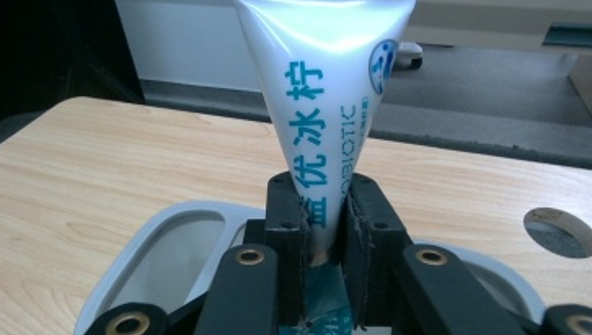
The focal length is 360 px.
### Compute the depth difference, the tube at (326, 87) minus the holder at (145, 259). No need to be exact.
Estimated -70 millimetres.

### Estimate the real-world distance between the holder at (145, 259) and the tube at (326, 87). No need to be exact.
Roughly 112 millimetres.

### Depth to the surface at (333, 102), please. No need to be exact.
About 76 millimetres from the camera.

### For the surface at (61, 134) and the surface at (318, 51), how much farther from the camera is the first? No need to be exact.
My estimate is 321 millimetres.

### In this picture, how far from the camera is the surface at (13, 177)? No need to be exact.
The depth is 341 millimetres.

